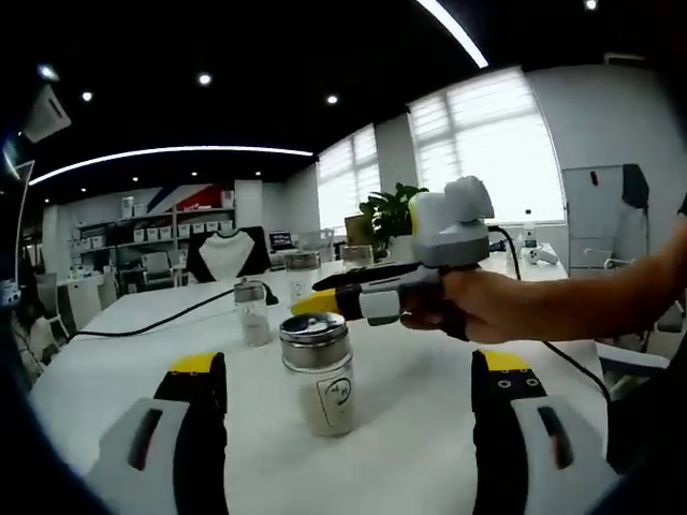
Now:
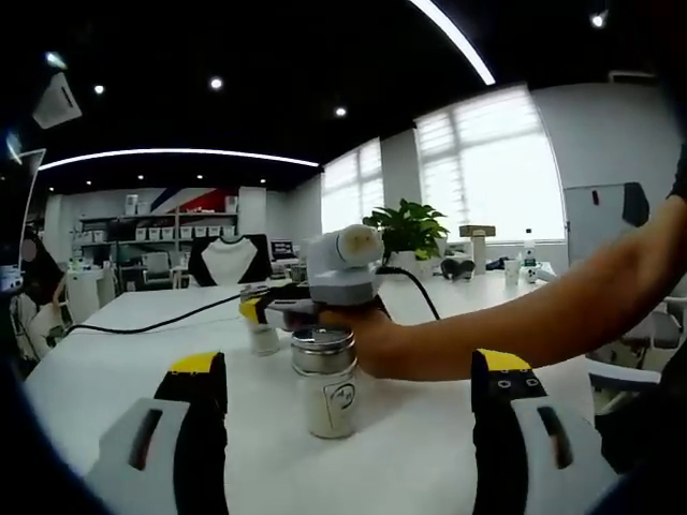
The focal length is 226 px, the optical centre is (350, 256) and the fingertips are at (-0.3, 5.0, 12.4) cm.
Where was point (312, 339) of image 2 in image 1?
[302, 331]
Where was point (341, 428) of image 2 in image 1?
[338, 425]
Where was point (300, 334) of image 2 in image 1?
[288, 326]
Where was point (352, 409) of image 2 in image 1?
[349, 404]
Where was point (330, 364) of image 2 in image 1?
[322, 357]
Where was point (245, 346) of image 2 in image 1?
[242, 340]
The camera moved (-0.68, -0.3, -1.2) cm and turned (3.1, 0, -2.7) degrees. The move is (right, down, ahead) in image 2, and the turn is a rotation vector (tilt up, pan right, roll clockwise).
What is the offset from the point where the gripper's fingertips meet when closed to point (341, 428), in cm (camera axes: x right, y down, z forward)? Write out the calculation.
In image 1: (338, 425)
Lens distortion: too large to triangulate
Depth ≈ 13.1 cm
Right of the camera ≈ -0.7 cm
Down from the camera ≈ 12.7 cm
Offset = (right, down, depth) - fingertips = (-0.7, 12.7, 13.1) - (-0.3, 5.0, 12.4) = (-0.4, 7.7, 0.7) cm
Between the fingers? no
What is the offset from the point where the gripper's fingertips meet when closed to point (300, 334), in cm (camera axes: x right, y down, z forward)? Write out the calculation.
In image 1: (288, 326)
Lens distortion: small
Without the rotation = (288, 326) rotated by (-3.1, 0, 2.7) degrees = (283, 337)
Parallax in x = 283 - 300 = -17 px
Pixels from centre = 283 - 350 = -67 px
Depth = (focal length × move right - pixels from centre × move ahead) / parallax = (226 × (-0.68) - (-67) × (-1.2)) / (-17) = (-153.68 - 80.4) / (-17) = -234.08 / (-17) = 13.8 cm
Right of the camera ≈ -3.3 cm
Down from the camera ≈ 5.1 cm
Offset = (right, down, depth) - fingertips = (-3.3, 5.1, 13.8) - (-0.3, 5.0, 12.4) = (-3.0, 0.1, 1.4) cm
Between the fingers? maybe
